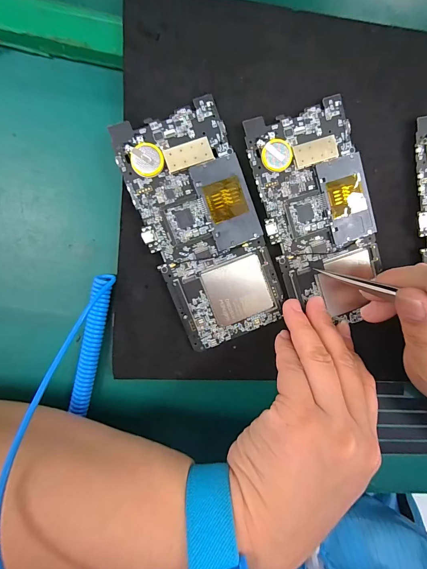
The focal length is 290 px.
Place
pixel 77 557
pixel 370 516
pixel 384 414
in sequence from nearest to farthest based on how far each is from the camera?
1. pixel 77 557
2. pixel 370 516
3. pixel 384 414

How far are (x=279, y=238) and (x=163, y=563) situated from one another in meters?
0.175

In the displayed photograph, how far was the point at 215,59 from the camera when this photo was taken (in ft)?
0.578

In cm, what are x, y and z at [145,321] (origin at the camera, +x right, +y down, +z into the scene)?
(-4.6, 2.4, 21.0)

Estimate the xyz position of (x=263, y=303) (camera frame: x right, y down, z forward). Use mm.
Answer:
(36, 12, 205)

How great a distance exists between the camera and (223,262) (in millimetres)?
200

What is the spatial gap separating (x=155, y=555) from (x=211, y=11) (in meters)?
0.284

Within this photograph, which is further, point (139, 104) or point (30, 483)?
point (139, 104)

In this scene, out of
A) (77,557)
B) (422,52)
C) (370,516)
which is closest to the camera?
(77,557)

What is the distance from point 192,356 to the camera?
212mm

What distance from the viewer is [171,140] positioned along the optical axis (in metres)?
0.184

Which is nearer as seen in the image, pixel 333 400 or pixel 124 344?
pixel 333 400

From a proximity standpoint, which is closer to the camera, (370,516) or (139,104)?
(139,104)

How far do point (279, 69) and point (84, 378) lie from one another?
0.791 feet

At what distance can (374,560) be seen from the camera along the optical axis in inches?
7.16

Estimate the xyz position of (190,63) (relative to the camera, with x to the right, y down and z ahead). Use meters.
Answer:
(-0.014, -0.140, 0.177)

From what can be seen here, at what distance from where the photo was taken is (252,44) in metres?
0.173

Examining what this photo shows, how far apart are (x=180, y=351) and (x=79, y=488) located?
0.088 meters

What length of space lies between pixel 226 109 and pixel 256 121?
2.1 centimetres

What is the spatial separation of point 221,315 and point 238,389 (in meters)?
0.057

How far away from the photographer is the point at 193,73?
0.586 feet

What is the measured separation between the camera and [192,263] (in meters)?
0.200

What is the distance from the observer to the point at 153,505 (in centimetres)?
14.2
